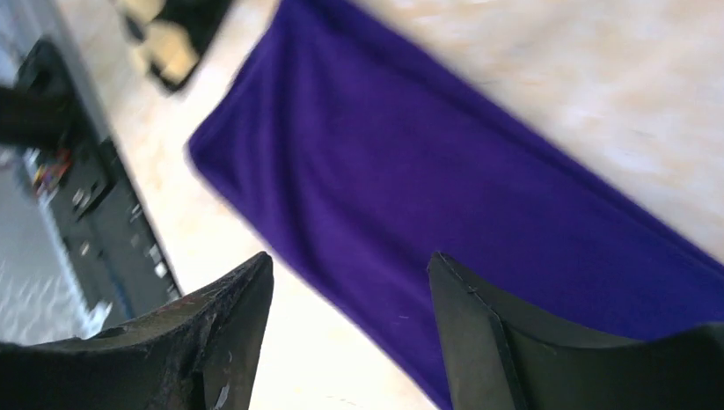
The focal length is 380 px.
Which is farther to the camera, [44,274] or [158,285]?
[44,274]

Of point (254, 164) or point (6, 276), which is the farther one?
point (6, 276)

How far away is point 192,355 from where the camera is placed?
7.7cm

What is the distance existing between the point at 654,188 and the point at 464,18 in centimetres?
13.8

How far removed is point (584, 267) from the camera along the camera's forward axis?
18.9 centimetres

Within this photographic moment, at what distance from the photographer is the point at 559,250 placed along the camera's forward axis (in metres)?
0.194

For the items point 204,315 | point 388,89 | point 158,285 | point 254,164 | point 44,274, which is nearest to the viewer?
point 204,315

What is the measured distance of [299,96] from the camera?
0.864 feet

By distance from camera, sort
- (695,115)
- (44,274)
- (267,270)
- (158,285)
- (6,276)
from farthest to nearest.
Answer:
(6,276)
(44,274)
(158,285)
(695,115)
(267,270)

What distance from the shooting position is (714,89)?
0.174 meters

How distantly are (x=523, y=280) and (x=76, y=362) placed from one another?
0.198 meters

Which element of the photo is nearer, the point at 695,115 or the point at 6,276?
the point at 695,115

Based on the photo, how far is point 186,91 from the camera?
1.062ft

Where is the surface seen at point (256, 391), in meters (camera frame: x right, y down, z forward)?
(-0.081, 0.143, 0.289)

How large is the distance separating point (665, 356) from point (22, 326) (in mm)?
573

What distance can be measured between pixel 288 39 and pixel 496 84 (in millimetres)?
145

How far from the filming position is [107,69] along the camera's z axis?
0.372m

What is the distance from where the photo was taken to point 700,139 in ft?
0.579

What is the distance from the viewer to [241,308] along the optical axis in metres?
0.109

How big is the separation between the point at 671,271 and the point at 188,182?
33.0 cm

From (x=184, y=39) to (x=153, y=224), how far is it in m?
0.162

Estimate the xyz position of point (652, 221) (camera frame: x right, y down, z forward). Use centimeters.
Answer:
(14.0, 0.8, 18.0)

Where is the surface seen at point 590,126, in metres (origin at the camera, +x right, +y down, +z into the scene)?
(0.119, -0.041, 0.196)
